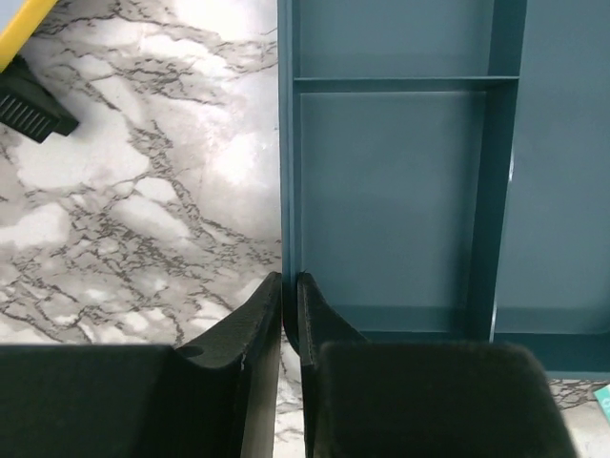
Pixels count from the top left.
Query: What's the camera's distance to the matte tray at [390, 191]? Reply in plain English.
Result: The range from the camera to the matte tray at [390, 191] is 6.1 inches.
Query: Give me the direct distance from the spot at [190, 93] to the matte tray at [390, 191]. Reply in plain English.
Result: Between the spot at [190, 93] and the matte tray at [390, 191], the distance is 3.6 inches.
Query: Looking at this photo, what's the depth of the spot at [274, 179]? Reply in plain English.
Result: In this image, the depth of the spot at [274, 179] is roughly 6.2 inches.
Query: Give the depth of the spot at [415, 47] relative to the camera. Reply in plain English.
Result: The distance from the camera to the spot at [415, 47] is 5.6 inches.
